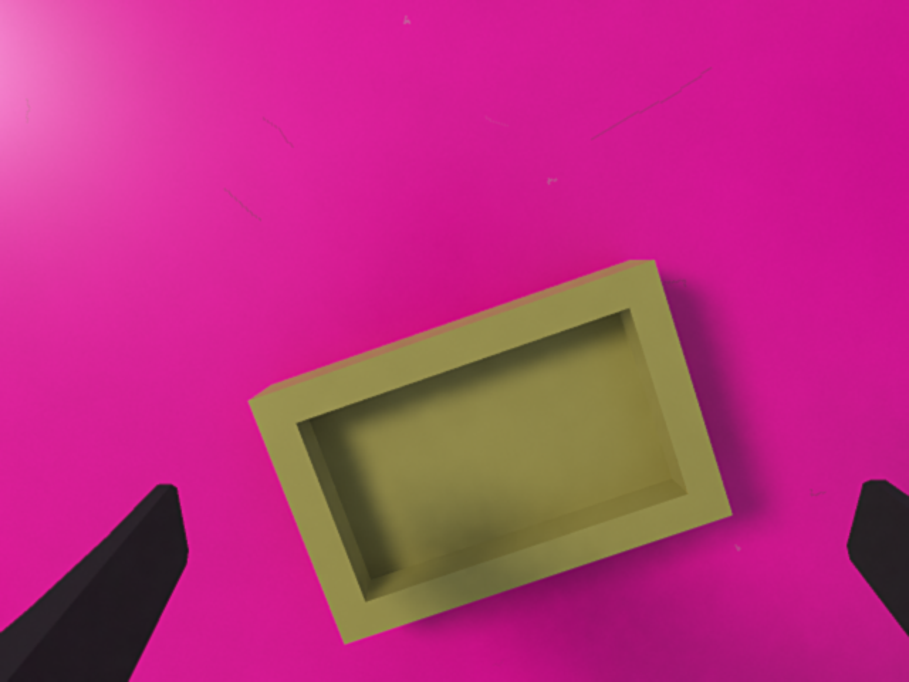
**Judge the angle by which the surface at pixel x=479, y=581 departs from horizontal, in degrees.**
0

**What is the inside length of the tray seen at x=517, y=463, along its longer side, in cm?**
6.8

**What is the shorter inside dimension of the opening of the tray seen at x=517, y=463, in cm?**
3.9

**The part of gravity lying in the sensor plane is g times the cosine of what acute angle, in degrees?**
83

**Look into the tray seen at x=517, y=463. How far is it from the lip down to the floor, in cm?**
0.9

